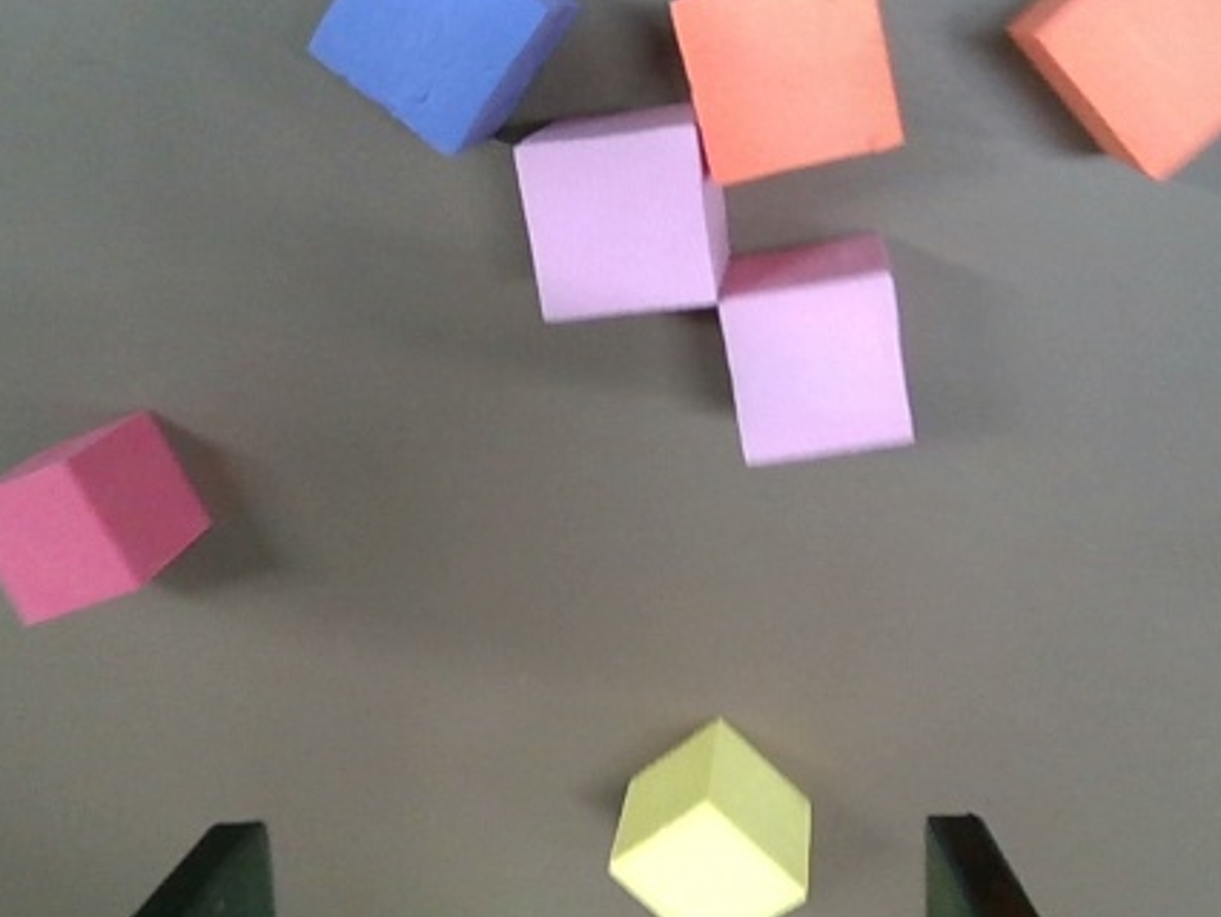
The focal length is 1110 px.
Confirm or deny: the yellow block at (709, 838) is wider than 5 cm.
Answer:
Yes.
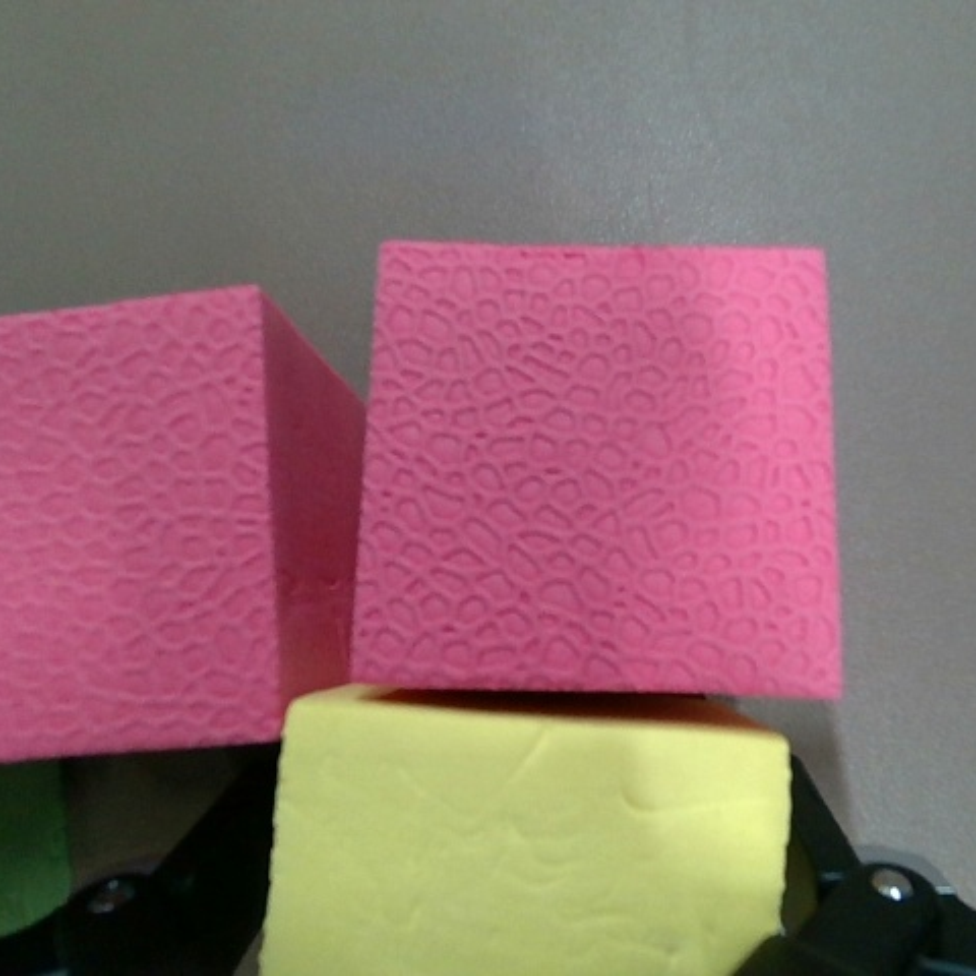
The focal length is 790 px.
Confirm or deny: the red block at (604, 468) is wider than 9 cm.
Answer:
No.
